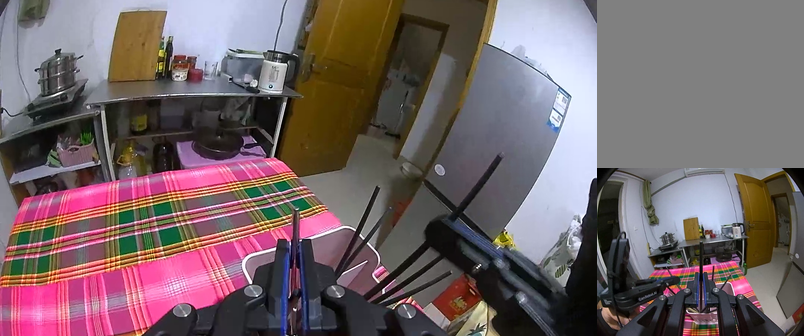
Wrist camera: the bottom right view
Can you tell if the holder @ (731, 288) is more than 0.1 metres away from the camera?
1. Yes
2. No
1
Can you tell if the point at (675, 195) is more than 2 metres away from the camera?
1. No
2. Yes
1
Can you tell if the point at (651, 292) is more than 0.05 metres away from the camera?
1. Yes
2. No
1
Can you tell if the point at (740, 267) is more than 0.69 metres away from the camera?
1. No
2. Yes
2
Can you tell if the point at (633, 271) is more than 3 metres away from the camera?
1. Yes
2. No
2
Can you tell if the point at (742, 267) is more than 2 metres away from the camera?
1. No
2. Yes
1
